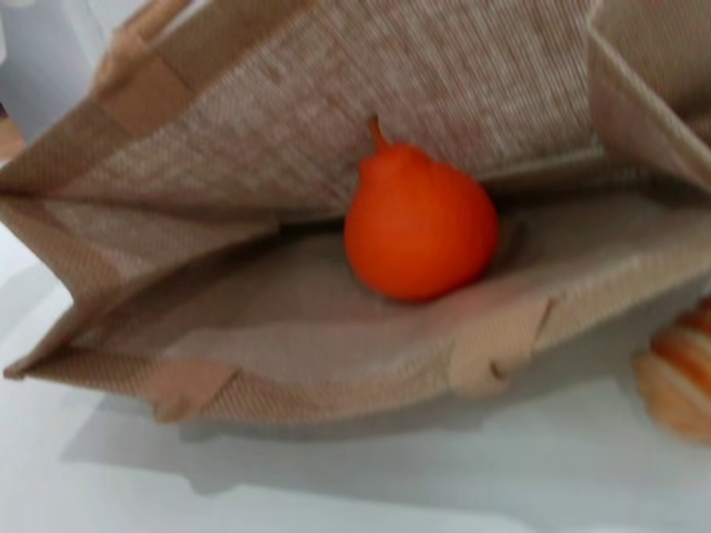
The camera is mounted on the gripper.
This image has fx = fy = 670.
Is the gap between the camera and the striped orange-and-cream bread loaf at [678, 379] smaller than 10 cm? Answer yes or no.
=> No.
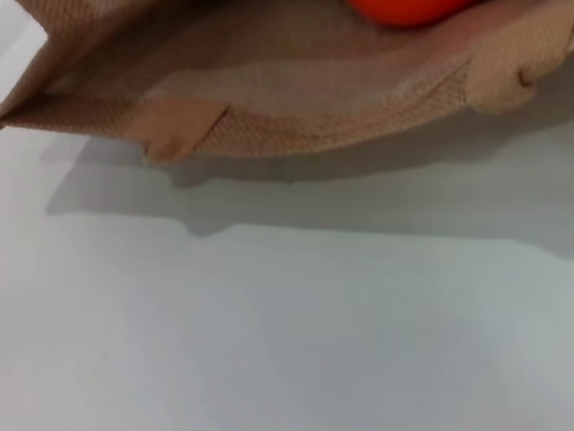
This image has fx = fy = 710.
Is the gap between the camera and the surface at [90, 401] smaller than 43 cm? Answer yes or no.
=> Yes.
